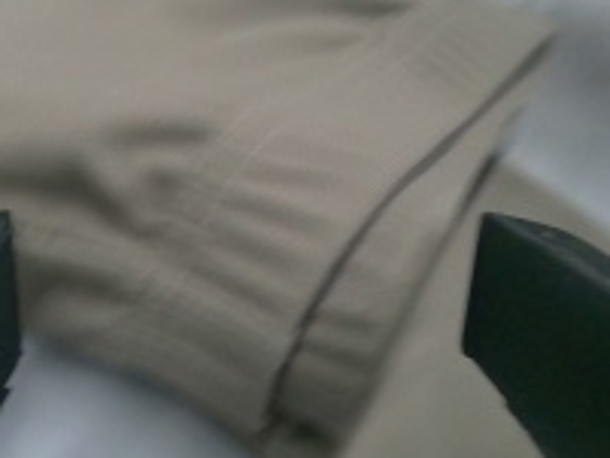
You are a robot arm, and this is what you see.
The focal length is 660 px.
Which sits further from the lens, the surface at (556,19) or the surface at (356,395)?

surface at (556,19)

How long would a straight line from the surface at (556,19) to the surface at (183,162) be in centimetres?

19.1

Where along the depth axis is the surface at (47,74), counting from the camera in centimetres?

14.4

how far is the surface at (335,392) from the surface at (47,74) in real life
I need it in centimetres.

9.4

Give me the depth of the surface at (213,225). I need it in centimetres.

13.1

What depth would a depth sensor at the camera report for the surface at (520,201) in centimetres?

19.4

